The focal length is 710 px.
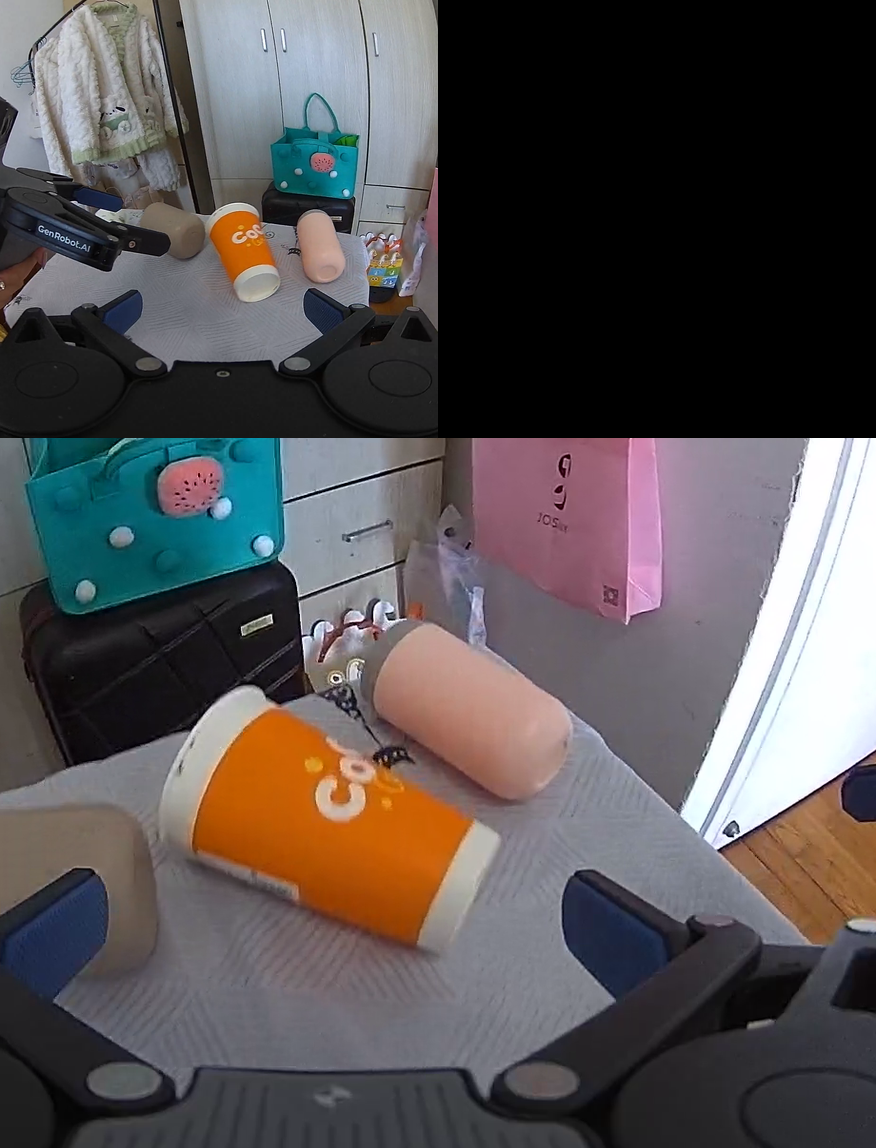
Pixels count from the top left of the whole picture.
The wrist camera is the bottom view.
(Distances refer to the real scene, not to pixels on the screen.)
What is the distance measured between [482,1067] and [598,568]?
0.750 meters

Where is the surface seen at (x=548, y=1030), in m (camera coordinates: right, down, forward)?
(0.050, 0.105, 0.300)

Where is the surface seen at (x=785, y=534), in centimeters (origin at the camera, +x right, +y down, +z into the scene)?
(41.0, -27.9, 71.0)

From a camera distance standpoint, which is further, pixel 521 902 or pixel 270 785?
pixel 521 902

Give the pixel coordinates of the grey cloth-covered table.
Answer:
[558,884]

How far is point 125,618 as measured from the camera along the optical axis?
29.75 inches

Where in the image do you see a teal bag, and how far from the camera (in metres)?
[157, 495], 0.675 metres

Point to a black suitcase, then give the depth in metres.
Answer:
(167, 665), 0.808 metres

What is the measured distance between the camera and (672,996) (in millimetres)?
81

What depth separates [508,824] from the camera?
38.0 cm

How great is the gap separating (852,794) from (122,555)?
2.460 ft

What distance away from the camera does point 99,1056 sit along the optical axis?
0.207 feet

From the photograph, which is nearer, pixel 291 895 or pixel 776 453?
pixel 291 895

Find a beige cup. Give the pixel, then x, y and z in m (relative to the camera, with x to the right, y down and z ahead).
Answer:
[15, 855], at (-0.165, 0.029, 0.245)

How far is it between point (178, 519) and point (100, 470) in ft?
0.386

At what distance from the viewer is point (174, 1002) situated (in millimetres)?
289

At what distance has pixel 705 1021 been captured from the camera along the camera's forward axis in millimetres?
83

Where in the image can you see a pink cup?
[471, 722]

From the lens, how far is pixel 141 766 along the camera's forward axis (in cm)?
38.2

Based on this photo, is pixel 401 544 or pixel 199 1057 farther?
pixel 401 544

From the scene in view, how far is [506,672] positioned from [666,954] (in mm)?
283

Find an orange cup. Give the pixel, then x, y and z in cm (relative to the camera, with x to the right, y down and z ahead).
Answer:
(329,837), at (-4.4, 1.8, 28.7)

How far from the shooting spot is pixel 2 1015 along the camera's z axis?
0.066 meters
